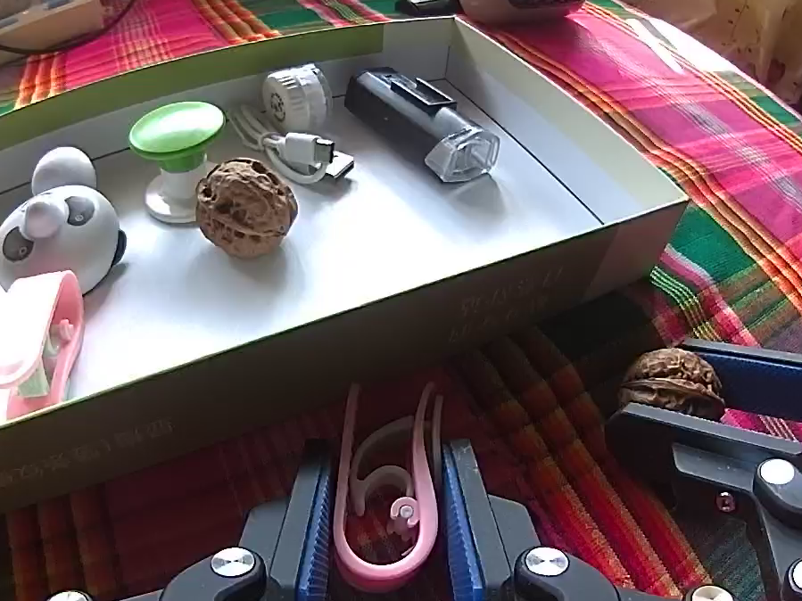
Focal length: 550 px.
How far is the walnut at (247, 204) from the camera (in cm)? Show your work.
Real size: about 2.8 cm
Opposite edges: (213, 242), (276, 173)
Size in the image = sqrt((276 - 213)^2 + (242 - 173)^2) = 93 px
Depth = focal length * real size / size in the image = 550 * 2.8 / 93 = 16.6 cm
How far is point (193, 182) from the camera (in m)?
0.176
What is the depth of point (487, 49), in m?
0.216
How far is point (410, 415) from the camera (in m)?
0.139
